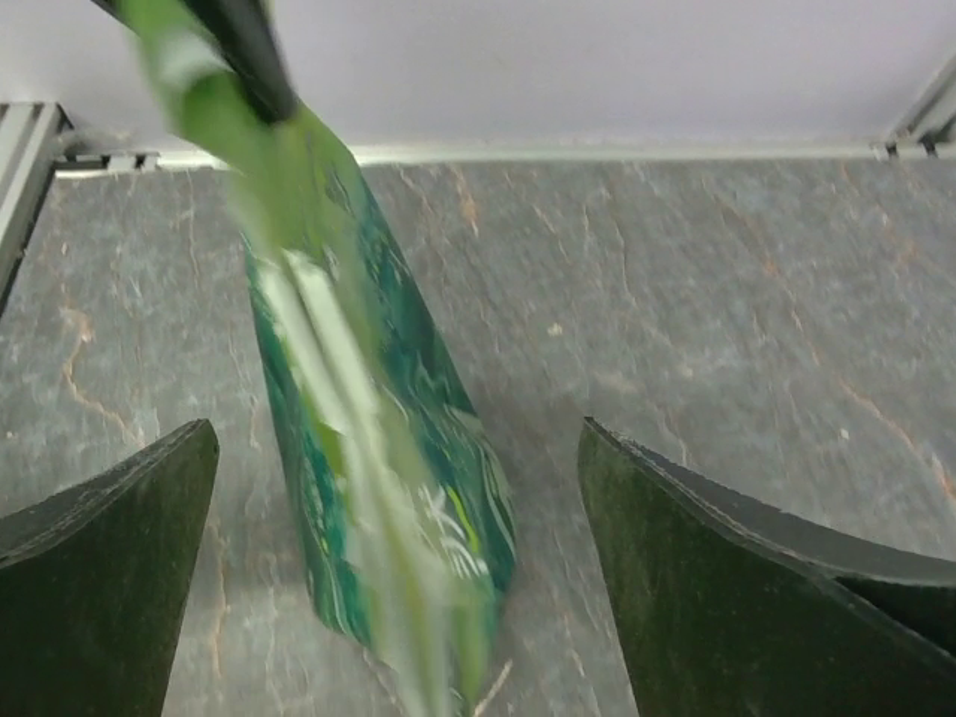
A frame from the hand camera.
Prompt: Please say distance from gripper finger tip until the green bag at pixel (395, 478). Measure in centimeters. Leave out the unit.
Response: 1.0

